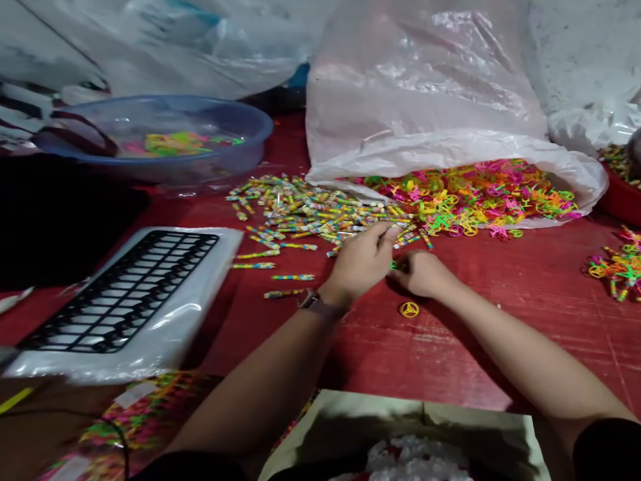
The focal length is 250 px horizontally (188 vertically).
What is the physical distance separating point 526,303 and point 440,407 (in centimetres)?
27.9

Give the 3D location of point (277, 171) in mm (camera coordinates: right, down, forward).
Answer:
(-90, -220, 696)

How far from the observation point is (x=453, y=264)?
0.419 metres

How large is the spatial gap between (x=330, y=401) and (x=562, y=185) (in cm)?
78.6

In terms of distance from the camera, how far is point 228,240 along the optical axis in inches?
21.02

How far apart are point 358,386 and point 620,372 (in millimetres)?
390

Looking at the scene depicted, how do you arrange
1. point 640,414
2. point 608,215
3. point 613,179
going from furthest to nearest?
1. point 608,215
2. point 613,179
3. point 640,414

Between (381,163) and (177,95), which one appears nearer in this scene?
(381,163)

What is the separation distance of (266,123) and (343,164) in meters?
0.324

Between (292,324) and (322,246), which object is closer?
(292,324)

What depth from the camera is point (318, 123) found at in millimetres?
611

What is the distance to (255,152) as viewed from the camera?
69.7 cm

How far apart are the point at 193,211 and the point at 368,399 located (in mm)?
552

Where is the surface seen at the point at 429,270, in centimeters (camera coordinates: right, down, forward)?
(14.5, 5.8, 32.6)

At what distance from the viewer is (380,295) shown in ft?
1.353

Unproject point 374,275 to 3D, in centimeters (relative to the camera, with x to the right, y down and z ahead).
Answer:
(6.5, 5.8, 31.4)

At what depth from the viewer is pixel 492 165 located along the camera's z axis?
38.3 centimetres

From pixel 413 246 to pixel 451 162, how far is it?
0.216 m

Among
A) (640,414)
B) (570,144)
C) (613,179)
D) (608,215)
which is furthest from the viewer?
(570,144)

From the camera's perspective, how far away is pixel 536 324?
1.014ft

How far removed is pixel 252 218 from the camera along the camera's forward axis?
0.599 meters

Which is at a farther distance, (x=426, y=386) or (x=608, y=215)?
(x=608, y=215)

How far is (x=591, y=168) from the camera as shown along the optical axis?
13.80 inches
